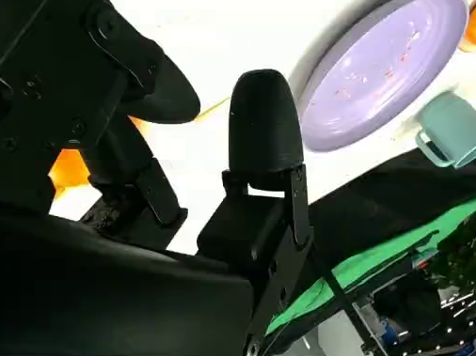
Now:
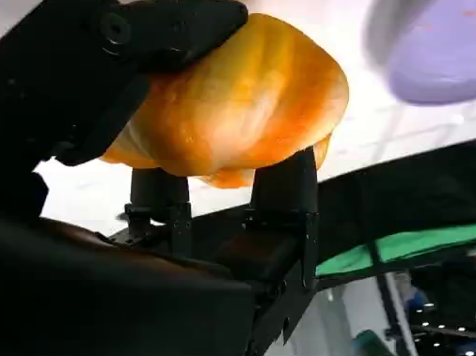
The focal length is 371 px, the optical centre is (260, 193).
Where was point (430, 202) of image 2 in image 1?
[363, 226]
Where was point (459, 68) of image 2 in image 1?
[343, 122]
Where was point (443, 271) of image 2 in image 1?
[401, 293]
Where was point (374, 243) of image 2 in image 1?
[330, 273]
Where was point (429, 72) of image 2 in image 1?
[325, 130]
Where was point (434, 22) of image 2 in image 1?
[317, 101]
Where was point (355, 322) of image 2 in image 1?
out of view
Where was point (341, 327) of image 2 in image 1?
out of view
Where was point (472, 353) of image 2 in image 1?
out of view
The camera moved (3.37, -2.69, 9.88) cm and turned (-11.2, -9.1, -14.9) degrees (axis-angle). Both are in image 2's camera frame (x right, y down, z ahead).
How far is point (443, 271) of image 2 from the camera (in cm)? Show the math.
Same point in image 1: (401, 293)
Lens distortion: small
With the camera's turn undone = (401, 293) rotated by (11.2, 9.1, 14.9) degrees = (442, 264)
Disparity in y = 264 - 271 = -7 px, too small to triangulate
Depth ≈ 269.2 cm
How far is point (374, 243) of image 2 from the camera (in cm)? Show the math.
Same point in image 1: (330, 273)
Lens distortion: small
With the camera's turn undone = (330, 273) rotated by (11.2, 9.1, 14.9) degrees = (376, 225)
Disparity in y = 225 - 243 = -18 px
Pixels from centre = 225 - 193 = 32 px
Depth = (focal length * move down - pixels from centre * move ahead) / disparity = (371 * (-2.69) - 32 * 9.88) / (-18) = (-997.99 - 316.16) / (-18) = -1314.15 / (-18) = 73.0 cm
